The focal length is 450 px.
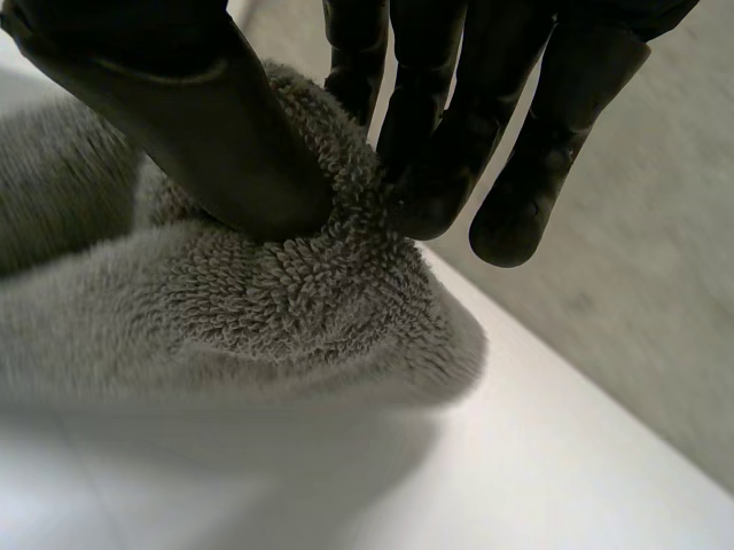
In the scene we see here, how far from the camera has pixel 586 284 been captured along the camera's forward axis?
0.568 meters

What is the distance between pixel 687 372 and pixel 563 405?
16.0cm

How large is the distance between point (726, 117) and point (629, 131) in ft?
0.298

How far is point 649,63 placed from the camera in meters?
0.520

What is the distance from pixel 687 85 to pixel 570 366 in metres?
0.353

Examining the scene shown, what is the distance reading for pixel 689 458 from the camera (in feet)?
1.700

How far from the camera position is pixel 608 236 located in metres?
0.552

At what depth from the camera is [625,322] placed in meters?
0.547

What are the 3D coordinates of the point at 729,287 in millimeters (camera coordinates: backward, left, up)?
(-490, -402, -17)

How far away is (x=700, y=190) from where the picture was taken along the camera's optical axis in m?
0.500

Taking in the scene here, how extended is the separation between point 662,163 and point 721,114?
71mm

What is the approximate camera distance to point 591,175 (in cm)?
55.9

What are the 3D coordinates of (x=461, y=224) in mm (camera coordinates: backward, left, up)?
(-656, -143, 69)

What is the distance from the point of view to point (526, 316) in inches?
24.06

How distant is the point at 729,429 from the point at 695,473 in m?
0.063

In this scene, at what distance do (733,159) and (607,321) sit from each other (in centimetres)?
22.0

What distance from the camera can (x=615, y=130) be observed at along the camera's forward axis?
54.1 centimetres

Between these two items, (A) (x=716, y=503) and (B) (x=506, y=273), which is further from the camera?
(B) (x=506, y=273)

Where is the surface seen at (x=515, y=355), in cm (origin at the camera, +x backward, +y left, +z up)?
(-52.9, -17.9, -9.9)
